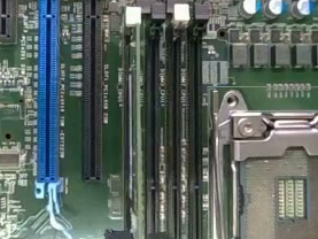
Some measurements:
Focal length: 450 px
<question>How far is point [296, 138] from me, looking through this camera? (Unit: cm) Leave out the unit.</question>
<answer>22.3</answer>
<question>Estimate depth: point [271, 55]. (Unit: cm) Leave out the unit.</question>
<answer>22.5</answer>
<question>What's the z-distance of point [172, 132] from the camera? (Unit: cm) Leave out the unit.</question>
<answer>22.1</answer>
<question>distance from camera to point [126, 46]? (Unit: cm) Leave out the unit.</question>
<answer>21.7</answer>
